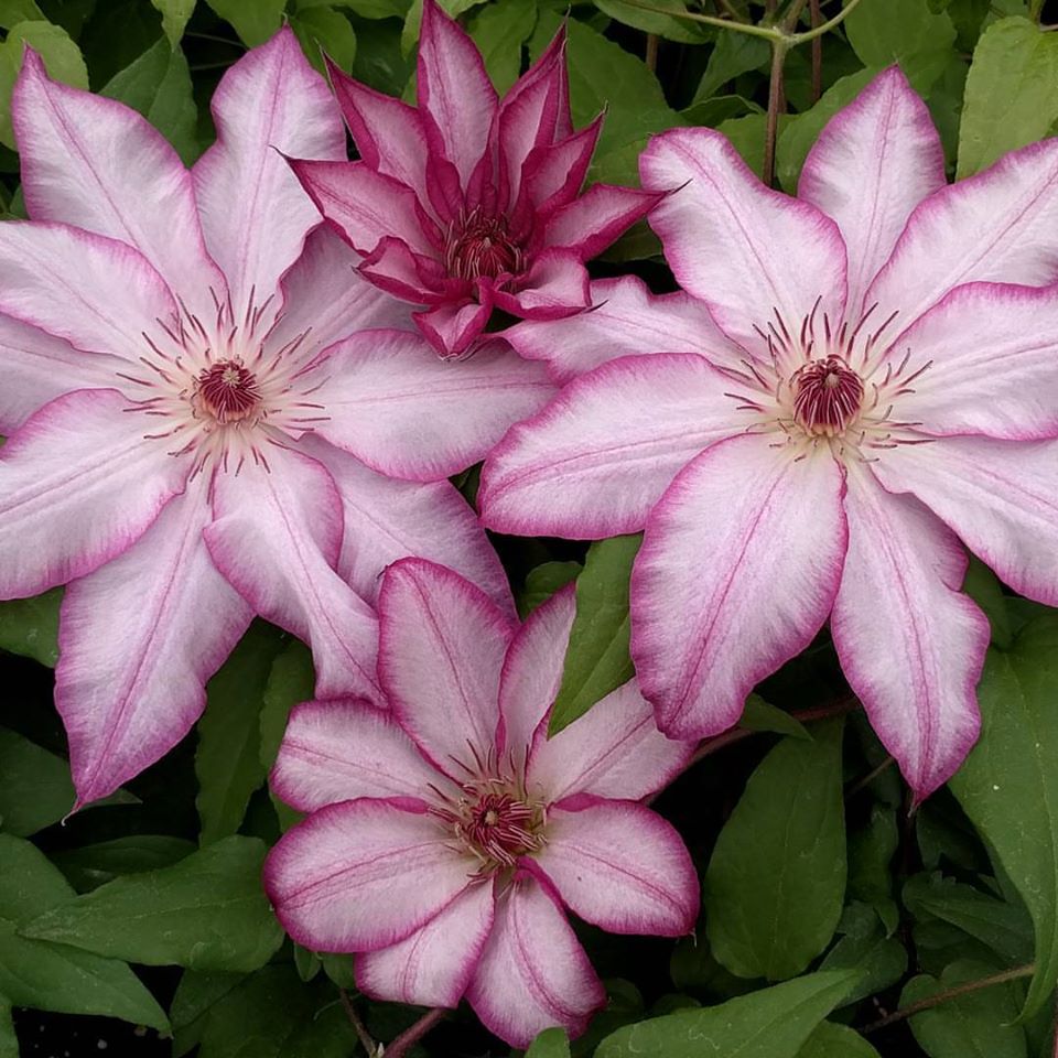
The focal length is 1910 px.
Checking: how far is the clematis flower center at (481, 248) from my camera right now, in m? 0.365 m
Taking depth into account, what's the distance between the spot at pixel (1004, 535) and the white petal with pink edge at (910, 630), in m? 0.024 m
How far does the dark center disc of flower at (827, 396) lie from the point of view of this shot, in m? 0.352 m
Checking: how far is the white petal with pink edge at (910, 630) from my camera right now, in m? 0.344 m
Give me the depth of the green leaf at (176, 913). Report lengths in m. 0.379 m
